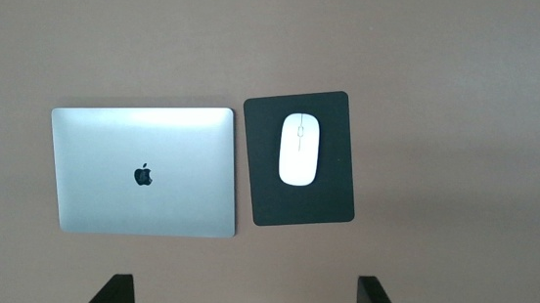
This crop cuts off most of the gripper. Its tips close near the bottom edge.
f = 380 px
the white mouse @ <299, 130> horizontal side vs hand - Right
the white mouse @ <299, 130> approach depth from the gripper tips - 42 centimetres
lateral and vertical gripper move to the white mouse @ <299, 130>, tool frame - Right 6 centimetres, up 6 centimetres
